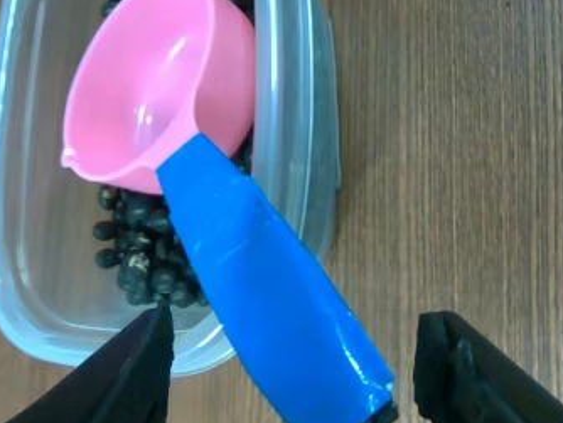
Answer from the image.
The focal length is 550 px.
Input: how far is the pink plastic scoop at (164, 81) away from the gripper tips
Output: About 0.122 meters
